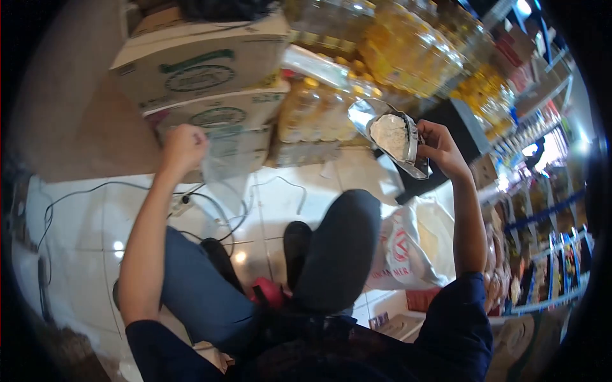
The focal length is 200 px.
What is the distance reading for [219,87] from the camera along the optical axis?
36.3cm

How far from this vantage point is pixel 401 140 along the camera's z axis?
294 mm

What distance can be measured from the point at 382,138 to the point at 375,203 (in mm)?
166

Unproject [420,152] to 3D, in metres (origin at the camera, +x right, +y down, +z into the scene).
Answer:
(0.202, -0.062, 0.286)

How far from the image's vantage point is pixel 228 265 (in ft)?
2.20

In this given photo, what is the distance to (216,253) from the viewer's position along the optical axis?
670 millimetres

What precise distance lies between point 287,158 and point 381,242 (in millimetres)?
498

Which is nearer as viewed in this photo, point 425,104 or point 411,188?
point 425,104

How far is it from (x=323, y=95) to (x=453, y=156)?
351mm

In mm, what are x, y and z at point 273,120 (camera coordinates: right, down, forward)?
(-86, -208, 562)

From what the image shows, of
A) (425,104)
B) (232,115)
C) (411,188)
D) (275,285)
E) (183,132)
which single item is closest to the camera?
(183,132)

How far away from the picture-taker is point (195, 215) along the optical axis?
680mm

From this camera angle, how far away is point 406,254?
1.525 feet

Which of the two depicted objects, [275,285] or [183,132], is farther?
[275,285]

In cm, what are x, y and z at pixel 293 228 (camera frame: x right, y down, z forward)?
(-3.6, 15.7, 77.9)

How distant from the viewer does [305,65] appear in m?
0.40

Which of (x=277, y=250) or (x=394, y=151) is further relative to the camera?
(x=277, y=250)

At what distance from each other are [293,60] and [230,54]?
0.530 feet

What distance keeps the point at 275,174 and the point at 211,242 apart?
0.40m

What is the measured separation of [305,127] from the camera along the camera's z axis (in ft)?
1.94

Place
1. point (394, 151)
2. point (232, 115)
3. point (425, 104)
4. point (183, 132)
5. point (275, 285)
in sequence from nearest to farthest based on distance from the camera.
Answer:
point (183, 132) → point (394, 151) → point (232, 115) → point (275, 285) → point (425, 104)

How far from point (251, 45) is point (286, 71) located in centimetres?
16.7

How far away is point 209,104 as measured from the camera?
0.40 meters
